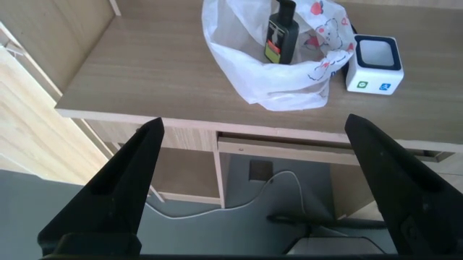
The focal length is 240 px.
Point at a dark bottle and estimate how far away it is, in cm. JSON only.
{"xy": [283, 26], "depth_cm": 44.7}
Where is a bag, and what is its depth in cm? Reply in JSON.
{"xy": [286, 87], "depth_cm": 40.4}
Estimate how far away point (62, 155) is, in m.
0.775
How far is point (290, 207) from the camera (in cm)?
104.1
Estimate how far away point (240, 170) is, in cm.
114.3
